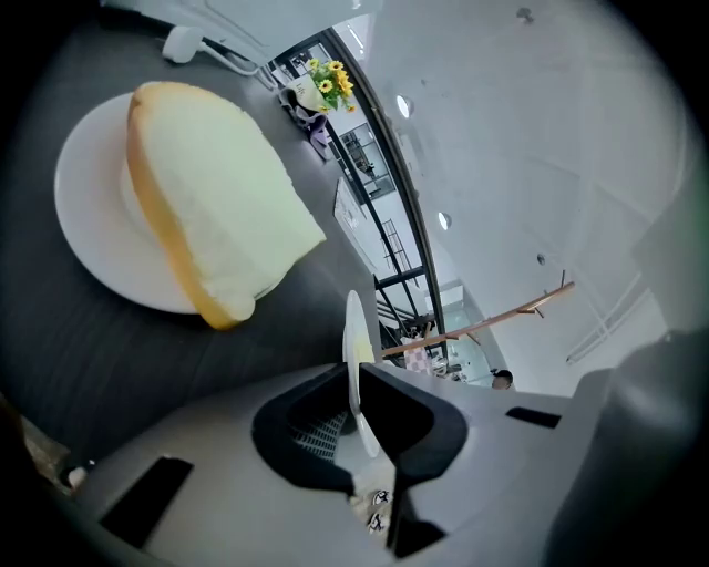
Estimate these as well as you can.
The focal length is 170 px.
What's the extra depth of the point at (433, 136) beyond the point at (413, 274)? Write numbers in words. Seven feet.
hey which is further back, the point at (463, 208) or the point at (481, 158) The point at (463, 208).
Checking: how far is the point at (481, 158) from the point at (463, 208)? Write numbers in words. Five feet.
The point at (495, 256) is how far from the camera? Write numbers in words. Twelve feet.
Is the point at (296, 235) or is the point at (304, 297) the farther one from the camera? The point at (304, 297).
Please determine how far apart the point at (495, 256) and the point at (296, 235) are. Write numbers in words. Seventeen feet.
